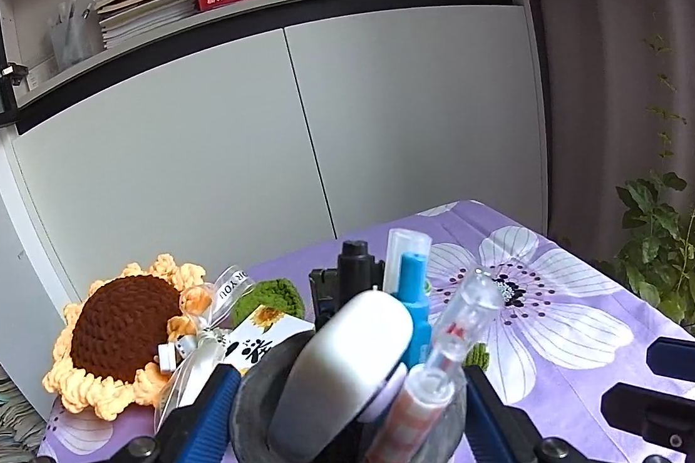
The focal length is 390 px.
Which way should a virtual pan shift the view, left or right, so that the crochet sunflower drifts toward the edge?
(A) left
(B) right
B
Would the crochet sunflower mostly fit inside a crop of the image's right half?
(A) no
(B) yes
A
